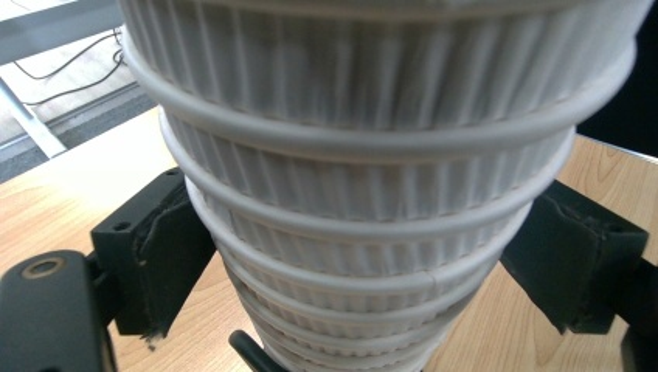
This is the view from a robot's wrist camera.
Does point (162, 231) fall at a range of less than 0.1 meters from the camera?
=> yes
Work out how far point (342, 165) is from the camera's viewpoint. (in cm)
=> 3.7 centimeters
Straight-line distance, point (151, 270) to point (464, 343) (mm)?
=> 241 millimeters
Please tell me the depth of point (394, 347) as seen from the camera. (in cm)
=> 7.4 centimeters
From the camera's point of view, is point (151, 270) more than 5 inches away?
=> no
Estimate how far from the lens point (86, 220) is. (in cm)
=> 32.2 centimeters
